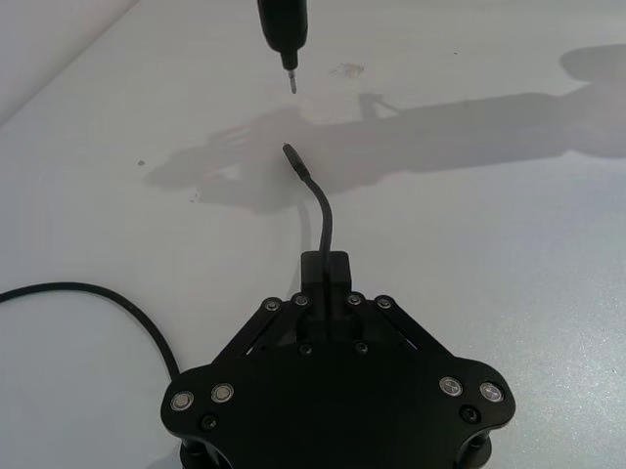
> Relative to the camera, is the spot at [390, 423] nearer than the spot at [535, 162]? Reply YES or NO.
YES
> how far away is the spot at [539, 160] from the camera in this shot
(Unit: centimetres)
25.5
> depth of the spot at [290, 259]
(Unit: centimetres)
22.4
> what is distance of the spot at [597, 267] to the camera
(Unit: centimetres)
21.1
> Can you measure the spot at [539, 160] to the spot at [535, 162] (centimetres)?
0.4
> Tell me the distance between the spot at [390, 423] and the spot at [597, 267]. (Unit: centimetres)
18.4
> The spot at [356, 123] or the spot at [548, 406]: which one is farther away from the camera?
spot at [356, 123]
